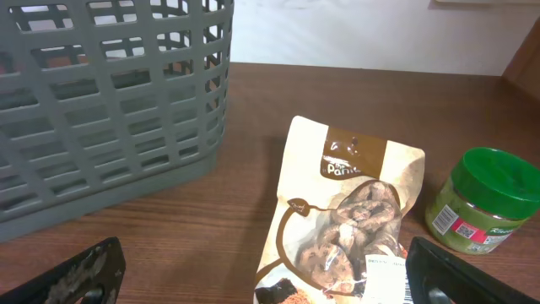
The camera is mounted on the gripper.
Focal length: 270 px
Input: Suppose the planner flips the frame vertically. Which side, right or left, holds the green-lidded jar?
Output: right
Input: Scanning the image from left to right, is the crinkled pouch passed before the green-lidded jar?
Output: yes
